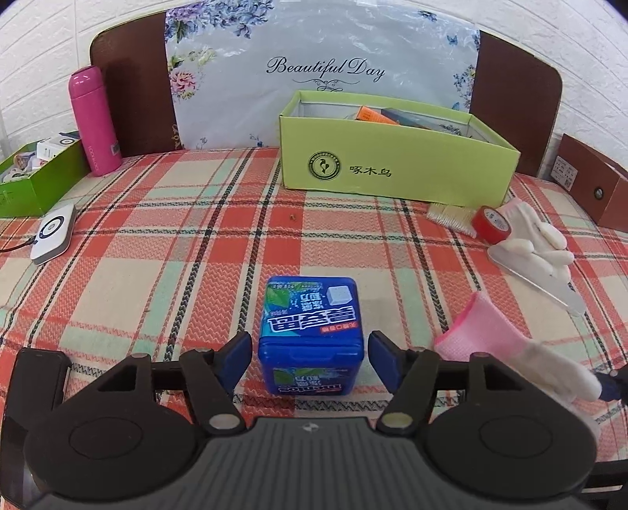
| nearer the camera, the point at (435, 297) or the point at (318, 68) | the point at (435, 297) |
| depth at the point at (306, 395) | 168 mm |
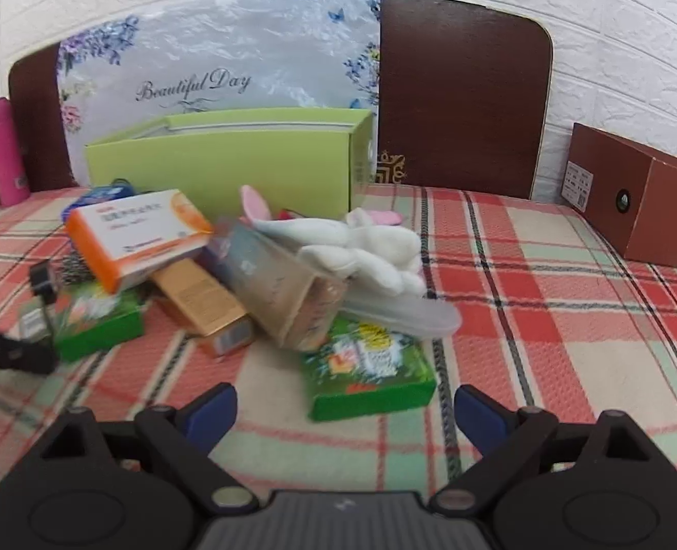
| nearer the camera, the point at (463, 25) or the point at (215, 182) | the point at (215, 182) |
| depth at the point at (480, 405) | 103 mm |
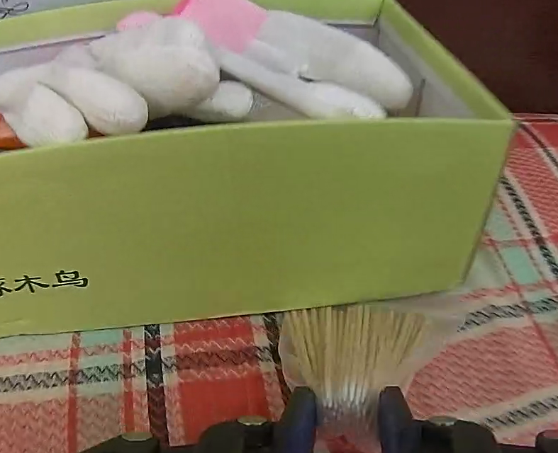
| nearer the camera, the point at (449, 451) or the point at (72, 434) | the point at (449, 451) |
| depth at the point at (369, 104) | 178 mm |
